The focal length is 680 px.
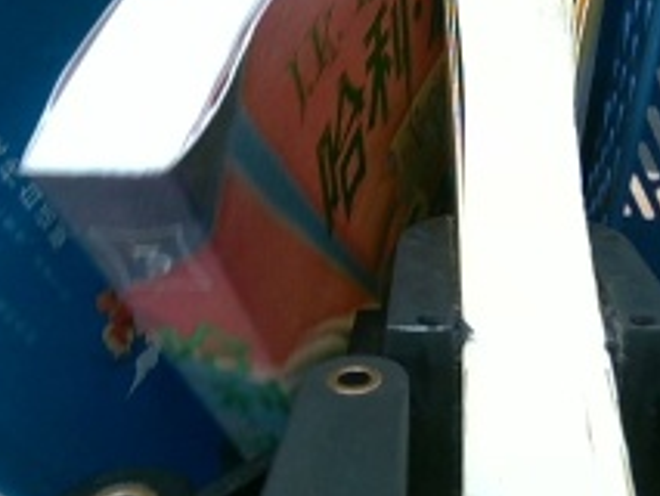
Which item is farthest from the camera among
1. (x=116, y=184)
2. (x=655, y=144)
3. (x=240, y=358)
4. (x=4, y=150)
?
(x=655, y=144)

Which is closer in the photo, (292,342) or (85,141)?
(85,141)

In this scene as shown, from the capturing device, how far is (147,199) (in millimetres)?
71

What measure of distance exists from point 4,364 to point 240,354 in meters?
0.085

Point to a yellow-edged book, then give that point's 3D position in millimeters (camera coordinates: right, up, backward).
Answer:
[534, 323], at (23, -9, -74)

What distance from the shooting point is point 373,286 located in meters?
0.138

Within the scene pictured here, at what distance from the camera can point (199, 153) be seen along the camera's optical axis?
0.071m

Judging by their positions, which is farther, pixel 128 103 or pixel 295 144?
pixel 295 144

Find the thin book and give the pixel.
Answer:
[534, 243]

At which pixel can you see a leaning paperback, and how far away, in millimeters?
(243,106), 79 millimeters

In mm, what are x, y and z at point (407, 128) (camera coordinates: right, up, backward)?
(17, 26, -146)

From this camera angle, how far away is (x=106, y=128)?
0.072 metres

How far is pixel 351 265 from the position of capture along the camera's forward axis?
122mm

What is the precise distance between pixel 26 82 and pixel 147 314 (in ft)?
0.257

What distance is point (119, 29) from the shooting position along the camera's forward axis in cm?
8.4

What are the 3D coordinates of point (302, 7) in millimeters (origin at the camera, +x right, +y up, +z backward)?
(-3, 33, -92)

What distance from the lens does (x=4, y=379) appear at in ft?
0.516

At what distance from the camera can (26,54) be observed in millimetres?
143

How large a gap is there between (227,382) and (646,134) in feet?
0.720

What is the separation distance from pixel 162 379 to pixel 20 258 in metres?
0.068
